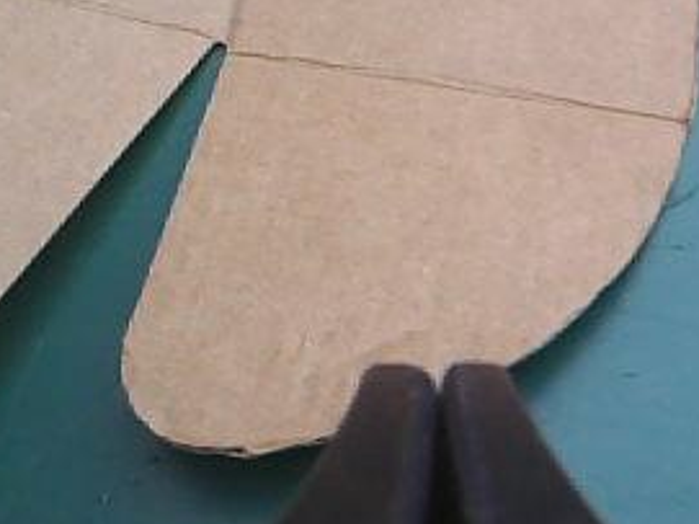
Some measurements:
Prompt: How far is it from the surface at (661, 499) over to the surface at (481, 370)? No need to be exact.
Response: 12cm

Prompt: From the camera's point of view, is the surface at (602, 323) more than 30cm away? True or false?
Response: false

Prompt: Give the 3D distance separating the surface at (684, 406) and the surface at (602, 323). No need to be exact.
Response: 2cm

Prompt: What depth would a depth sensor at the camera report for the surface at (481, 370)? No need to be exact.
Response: 12cm

